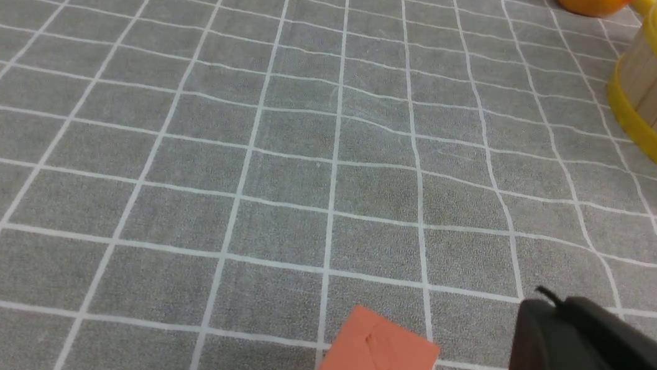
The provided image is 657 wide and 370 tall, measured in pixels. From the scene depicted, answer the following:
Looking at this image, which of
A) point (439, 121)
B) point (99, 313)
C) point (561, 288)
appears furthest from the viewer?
point (439, 121)

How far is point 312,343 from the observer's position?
227 mm

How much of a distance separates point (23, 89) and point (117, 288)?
143 millimetres

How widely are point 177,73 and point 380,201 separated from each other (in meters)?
0.149

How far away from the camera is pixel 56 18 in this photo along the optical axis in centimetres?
36.2

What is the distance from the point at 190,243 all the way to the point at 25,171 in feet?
0.281

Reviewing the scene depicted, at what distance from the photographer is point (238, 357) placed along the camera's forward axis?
216 mm

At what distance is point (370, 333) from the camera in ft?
0.646

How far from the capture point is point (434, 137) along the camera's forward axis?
0.348 metres

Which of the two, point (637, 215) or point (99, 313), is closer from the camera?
point (99, 313)

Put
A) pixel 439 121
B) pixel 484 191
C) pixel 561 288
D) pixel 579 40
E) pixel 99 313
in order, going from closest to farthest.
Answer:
pixel 99 313, pixel 561 288, pixel 484 191, pixel 439 121, pixel 579 40

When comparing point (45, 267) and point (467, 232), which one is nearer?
point (45, 267)

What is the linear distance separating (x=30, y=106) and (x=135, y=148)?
61 millimetres

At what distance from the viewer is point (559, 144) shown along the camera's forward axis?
36.9 centimetres

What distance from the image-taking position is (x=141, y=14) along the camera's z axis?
385 mm

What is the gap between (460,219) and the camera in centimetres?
29.8

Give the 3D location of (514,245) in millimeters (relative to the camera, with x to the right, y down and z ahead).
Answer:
(97, 32, 291)

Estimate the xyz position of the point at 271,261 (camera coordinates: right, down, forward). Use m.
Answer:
(-0.026, 0.035, 0.254)

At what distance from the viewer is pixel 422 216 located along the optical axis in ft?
0.967

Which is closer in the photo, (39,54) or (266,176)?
(266,176)

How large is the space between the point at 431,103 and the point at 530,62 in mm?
124

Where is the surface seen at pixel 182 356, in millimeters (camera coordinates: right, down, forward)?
(-55, 65, 212)

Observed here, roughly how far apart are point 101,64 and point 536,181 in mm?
267
